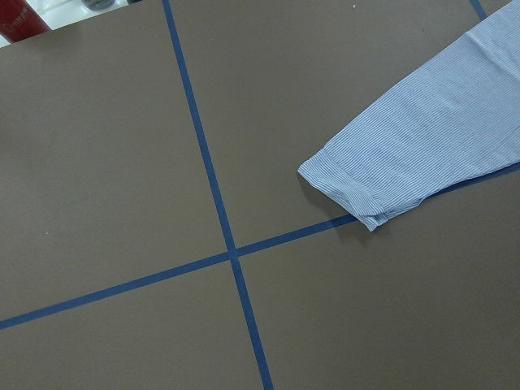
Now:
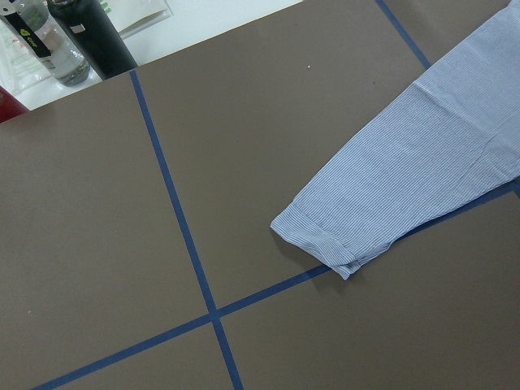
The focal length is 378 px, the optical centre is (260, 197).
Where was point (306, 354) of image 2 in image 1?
[323, 301]
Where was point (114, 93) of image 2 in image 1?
[144, 18]
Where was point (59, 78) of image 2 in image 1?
[85, 1]
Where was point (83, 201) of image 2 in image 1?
[105, 128]
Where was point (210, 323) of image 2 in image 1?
[228, 261]
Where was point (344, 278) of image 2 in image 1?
[370, 229]
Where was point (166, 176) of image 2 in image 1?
[193, 110]
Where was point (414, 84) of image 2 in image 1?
[467, 34]
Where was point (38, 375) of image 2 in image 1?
[53, 295]
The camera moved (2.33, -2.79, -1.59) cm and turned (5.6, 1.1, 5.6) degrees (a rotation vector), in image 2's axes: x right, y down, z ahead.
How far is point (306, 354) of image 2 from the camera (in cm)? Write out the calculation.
Match in image 1: (323, 301)
Lens distortion: small
With the camera's turn undone = (323, 301) rotated by (-5.6, -1.1, -5.6) degrees = (329, 335)
Shift in x = 329 − 306 = 23 px
Pixels from centre = 329 − 260 = 69 px
Depth = (focal length × move right − pixels from centre × move ahead) ÷ shift = (378 × 2.33 − 69 × (-1.59)) ÷ 23 = (880.74 − (-109.71)) ÷ 23 = 990.45 ÷ 23 = 43.1 cm
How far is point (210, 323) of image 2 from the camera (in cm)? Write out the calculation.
Match in image 1: (228, 261)
Lens distortion: small
With the camera's turn undone = (228, 261) rotated by (-5.6, -1.1, -5.6) degrees = (228, 303)
Shift in y = 303 − 323 = -20 px
Pixels from centre = 303 − 197 = 106 px
Depth = (focal length × move down − pixels from centre × move ahead) ÷ shift = (378 × (-2.79) − 106 × (-1.59)) ÷ (-20) = (-1054.62 − (-168.54)) ÷ (-20) = -886.08 ÷ (-20) = 44.3 cm
